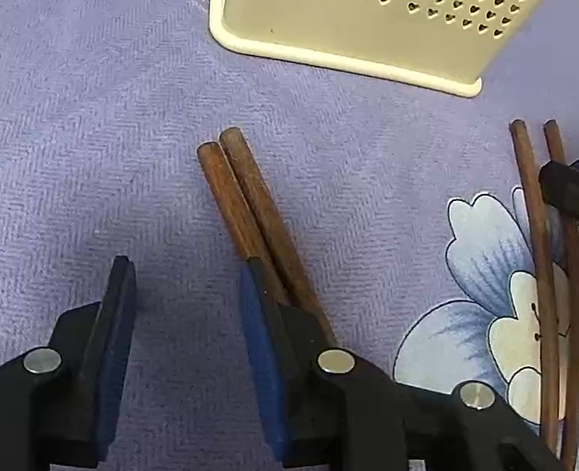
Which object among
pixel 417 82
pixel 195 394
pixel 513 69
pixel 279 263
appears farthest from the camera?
pixel 513 69

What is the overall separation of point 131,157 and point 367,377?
101 millimetres

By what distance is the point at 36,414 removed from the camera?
0.216ft

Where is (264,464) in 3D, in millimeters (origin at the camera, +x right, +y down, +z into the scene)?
(-4, 61, 117)

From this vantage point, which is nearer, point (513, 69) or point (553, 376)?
point (553, 376)

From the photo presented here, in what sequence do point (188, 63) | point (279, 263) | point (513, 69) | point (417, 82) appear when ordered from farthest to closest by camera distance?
point (513, 69) → point (417, 82) → point (188, 63) → point (279, 263)

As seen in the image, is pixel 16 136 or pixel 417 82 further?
pixel 417 82

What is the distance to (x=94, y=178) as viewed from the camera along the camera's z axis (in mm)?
135

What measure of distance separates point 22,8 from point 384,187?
0.16 metres

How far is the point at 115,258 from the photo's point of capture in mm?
118

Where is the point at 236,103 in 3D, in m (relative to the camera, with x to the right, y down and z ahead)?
(-0.018, -0.047, 0.164)

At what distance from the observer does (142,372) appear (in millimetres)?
117

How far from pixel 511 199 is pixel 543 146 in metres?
0.05

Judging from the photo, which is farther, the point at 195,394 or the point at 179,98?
the point at 179,98

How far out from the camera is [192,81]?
162mm

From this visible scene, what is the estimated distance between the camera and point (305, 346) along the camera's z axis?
0.09 meters

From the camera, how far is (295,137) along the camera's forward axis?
165 mm

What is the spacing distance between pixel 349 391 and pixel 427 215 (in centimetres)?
10.5

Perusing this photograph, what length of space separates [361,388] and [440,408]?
0.01m

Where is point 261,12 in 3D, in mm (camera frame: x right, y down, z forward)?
(-8, -82, 163)

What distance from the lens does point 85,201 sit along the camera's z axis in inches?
5.15

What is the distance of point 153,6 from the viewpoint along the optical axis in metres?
0.17

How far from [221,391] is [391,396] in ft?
0.19
